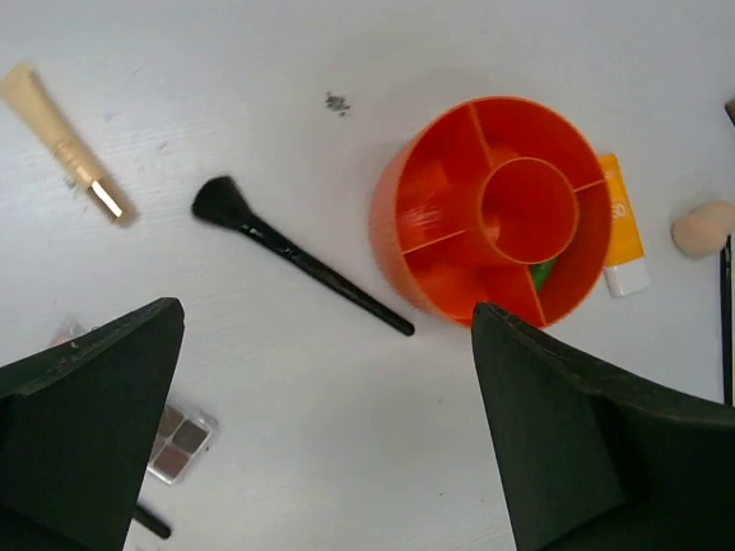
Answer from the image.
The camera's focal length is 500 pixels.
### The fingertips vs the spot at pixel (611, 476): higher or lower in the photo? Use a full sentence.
In the photo, the fingertips appear higher than the spot at pixel (611, 476).

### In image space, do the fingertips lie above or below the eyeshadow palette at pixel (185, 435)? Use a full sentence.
In the image, the fingertips are above the eyeshadow palette at pixel (185, 435).

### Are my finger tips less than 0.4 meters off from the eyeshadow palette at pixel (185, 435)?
yep

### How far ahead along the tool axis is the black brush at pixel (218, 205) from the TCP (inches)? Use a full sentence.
The approach-axis offset between the TCP and the black brush at pixel (218, 205) is 6.6 inches.

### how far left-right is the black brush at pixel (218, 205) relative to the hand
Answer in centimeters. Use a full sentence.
The off-center distance of the black brush at pixel (218, 205) from the gripper centerline is 8.3 centimeters to the left.

